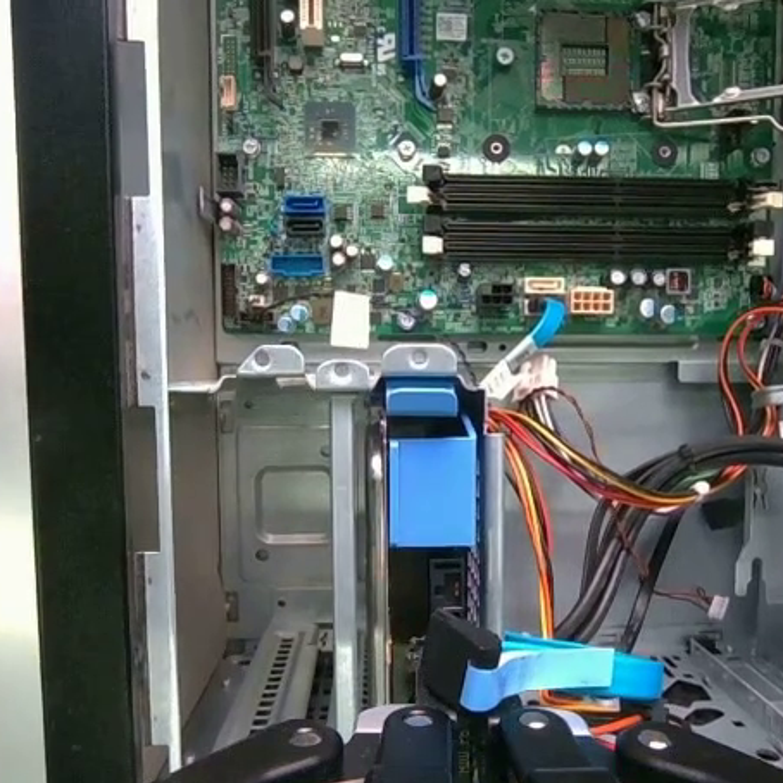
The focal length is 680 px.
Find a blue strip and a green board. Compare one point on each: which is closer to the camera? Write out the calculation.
Blue strip: at (556, 668), depth ≈ 14.6 cm
Green board: at (268, 128), depth ≈ 29.4 cm
Compare the depths: 14.6 < 29.4
Answer: blue strip
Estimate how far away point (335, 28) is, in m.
0.293
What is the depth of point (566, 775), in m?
0.095
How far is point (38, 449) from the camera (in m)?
0.142
